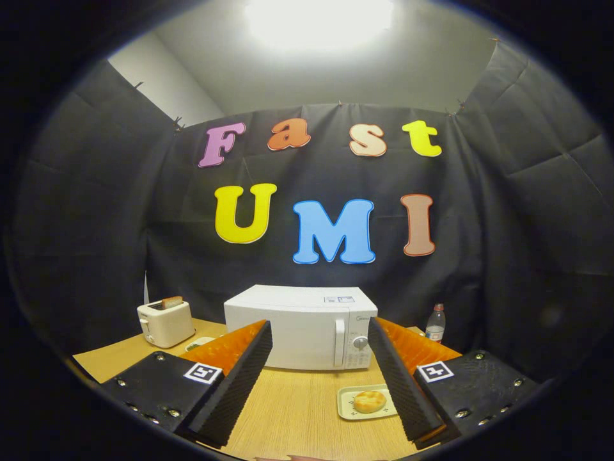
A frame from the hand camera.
Operator: depth from camera for point (301, 151)
[A] 49.5 centimeters
[B] 35.3 centimeters
[C] 97.2 centimeters
[D] 69.4 centimeters
Robot: C
Operator: Which one's further back, point (370, 148) or point (439, 235)?
[A] point (370, 148)
[B] point (439, 235)
Robot: A
Operator: Say which is more distant from the camera: point (307, 264) or point (253, 106).
[A] point (307, 264)
[B] point (253, 106)
Robot: B
Operator: i need the depth for point (284, 223)
[A] 89.8 centimeters
[B] 26.7 centimeters
[C] 48.9 centimeters
Robot: A
Operator: what depth is point (219, 134) at
[A] 108.0 centimeters
[B] 57.7 centimeters
Robot: A
